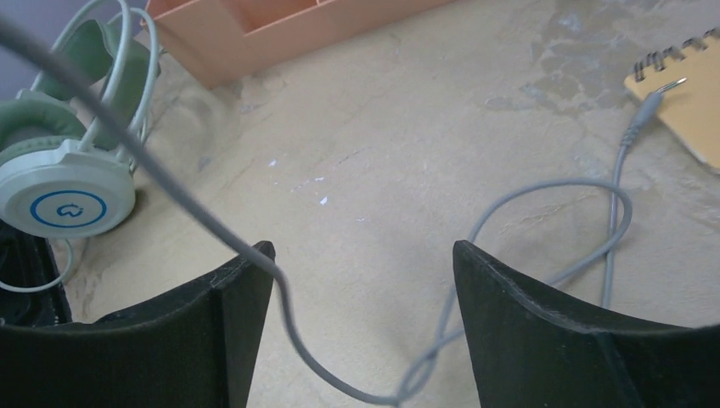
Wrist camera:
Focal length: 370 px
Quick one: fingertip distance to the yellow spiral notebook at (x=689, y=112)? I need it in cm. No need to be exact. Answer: 21
